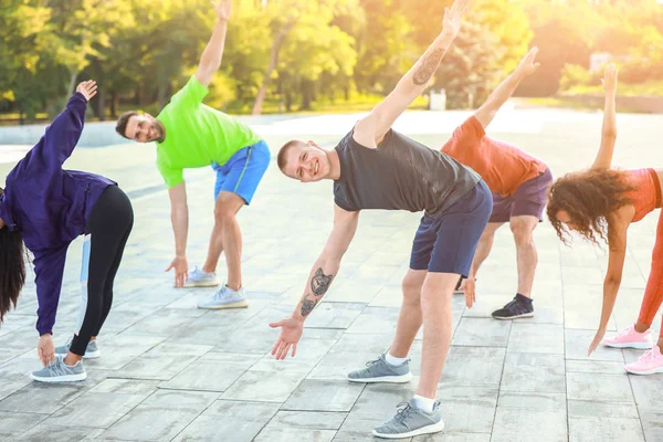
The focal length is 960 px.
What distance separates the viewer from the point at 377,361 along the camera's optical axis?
5.34 meters

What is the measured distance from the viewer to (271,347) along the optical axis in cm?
608

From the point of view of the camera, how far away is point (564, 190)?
15.9ft

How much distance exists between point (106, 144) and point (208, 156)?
66.2ft

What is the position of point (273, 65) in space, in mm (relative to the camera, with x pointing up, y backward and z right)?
(8086, -49969, -3021)

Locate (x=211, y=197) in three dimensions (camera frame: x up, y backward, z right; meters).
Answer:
(0.34, -13.91, -1.74)

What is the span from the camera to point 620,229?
473 cm

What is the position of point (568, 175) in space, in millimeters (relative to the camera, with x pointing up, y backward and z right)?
(237, -4957, 1225)

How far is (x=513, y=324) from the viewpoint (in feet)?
21.7

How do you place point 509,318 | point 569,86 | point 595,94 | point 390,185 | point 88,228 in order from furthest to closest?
point 569,86, point 595,94, point 509,318, point 88,228, point 390,185

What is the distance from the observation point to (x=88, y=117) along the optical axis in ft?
148

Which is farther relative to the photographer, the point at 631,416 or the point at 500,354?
the point at 500,354

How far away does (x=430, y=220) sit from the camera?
4828 millimetres

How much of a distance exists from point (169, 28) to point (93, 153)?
25.3 meters

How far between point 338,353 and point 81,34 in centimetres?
3450

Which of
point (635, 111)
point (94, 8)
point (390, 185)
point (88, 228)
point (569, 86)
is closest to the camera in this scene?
point (390, 185)

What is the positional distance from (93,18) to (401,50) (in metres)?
35.0

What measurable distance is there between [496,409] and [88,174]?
2.48 metres

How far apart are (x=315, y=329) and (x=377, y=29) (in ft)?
213

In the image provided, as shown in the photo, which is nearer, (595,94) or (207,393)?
(207,393)

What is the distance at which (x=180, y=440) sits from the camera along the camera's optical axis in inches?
175

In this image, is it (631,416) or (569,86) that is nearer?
(631,416)

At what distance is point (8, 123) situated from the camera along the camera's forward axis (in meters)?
43.3
